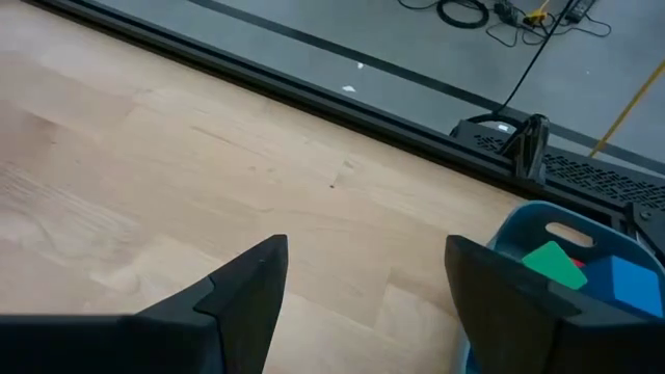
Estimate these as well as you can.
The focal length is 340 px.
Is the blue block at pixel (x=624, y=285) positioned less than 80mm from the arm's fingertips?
No
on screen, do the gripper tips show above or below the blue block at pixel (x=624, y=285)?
Above
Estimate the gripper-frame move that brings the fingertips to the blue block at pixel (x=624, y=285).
Right: 162mm; down: 68mm; forward: 71mm
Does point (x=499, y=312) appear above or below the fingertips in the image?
Below
